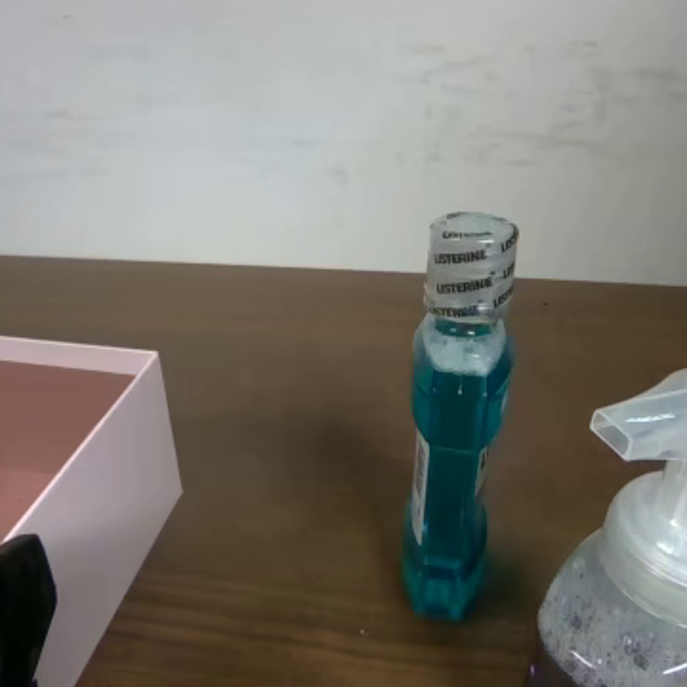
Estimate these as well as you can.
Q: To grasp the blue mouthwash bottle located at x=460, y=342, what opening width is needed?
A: 31 millimeters
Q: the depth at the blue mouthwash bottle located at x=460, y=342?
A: 216 millimeters
